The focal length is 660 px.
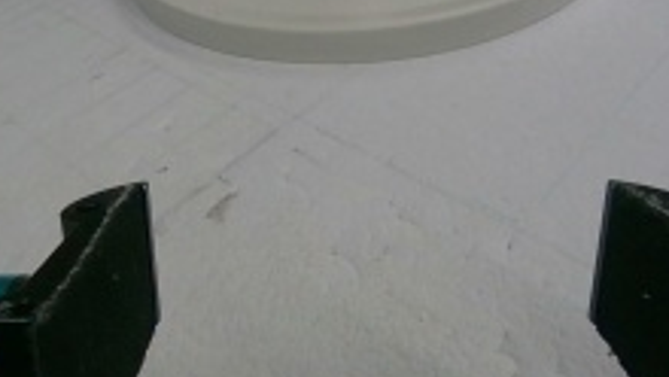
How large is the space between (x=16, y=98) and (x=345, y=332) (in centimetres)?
14.6

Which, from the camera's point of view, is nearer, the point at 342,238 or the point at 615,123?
the point at 342,238

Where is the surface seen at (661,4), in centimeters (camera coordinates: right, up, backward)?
(10.8, 6.1, -22.3)

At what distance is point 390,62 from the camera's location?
21.4 centimetres

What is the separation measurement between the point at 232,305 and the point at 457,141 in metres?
0.077

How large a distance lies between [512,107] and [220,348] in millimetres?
107

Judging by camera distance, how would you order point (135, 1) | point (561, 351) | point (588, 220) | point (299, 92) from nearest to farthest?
point (561, 351)
point (588, 220)
point (299, 92)
point (135, 1)

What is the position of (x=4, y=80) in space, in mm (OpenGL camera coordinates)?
(-116, 38, -227)

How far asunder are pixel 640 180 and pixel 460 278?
5.5 centimetres

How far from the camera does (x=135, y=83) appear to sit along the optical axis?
0.219 metres

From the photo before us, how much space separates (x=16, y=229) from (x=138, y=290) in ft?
0.332

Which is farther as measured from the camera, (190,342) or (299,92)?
(299,92)

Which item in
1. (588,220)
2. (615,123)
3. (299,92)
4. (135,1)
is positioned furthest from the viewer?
(135,1)

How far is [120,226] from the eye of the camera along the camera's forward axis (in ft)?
0.286

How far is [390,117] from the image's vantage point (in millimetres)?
194

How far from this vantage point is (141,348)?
9.1 centimetres

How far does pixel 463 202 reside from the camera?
0.167 metres

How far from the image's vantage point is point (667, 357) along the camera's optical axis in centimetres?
8.6

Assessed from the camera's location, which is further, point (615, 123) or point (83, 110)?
point (83, 110)

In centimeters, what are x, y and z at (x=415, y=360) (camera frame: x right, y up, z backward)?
(1.7, -3.6, -13.7)

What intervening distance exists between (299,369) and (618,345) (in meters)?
0.065

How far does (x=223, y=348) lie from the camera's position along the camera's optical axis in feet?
0.468

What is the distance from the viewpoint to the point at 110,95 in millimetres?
215
